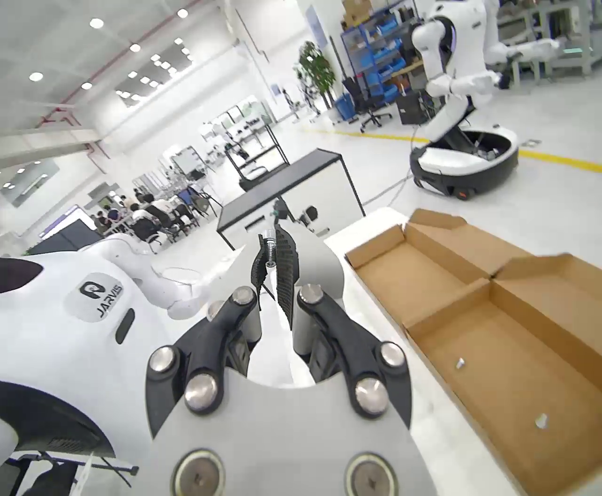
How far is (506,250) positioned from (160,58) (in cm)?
787.7

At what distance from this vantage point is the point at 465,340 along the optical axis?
17.80 inches

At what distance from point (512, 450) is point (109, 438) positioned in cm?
61.2

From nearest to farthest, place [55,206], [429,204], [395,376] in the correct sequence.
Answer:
[395,376] → [429,204] → [55,206]

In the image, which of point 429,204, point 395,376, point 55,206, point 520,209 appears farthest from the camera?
point 55,206

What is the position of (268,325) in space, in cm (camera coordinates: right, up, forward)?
(-18.0, -65.7, 170.1)

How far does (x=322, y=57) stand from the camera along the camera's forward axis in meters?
4.016

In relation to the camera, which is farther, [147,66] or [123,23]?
[147,66]

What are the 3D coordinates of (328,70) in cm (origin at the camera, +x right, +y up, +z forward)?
(69.8, 318.3, 416.2)

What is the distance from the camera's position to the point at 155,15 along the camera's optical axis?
457.8 cm

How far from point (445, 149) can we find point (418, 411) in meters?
2.002

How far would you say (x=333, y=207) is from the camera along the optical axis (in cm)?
122.3

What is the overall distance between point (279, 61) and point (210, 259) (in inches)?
212.33

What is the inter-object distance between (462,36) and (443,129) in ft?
2.036

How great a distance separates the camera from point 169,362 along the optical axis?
0.219ft

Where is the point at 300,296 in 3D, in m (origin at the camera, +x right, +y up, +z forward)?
(0.003, -0.022, 0.087)

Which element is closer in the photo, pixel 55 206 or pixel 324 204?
pixel 324 204

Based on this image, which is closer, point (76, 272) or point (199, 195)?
point (76, 272)

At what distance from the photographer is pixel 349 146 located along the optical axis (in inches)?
158.62

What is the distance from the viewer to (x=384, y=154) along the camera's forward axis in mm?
3093

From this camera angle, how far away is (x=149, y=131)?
608.1 cm

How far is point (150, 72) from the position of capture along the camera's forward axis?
5.648 m

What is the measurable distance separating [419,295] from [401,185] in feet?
6.746
